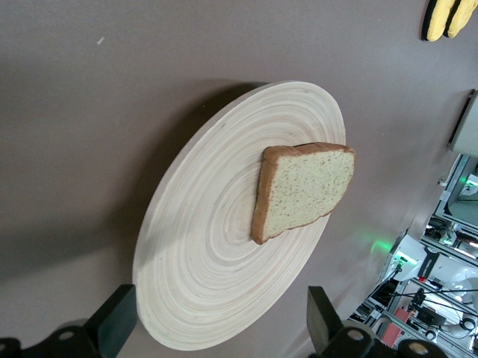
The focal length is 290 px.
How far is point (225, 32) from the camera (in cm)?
22.4
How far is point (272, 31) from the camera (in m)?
0.259
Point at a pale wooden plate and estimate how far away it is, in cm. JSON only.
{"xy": [202, 268], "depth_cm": 29.2}
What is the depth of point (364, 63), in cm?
40.6
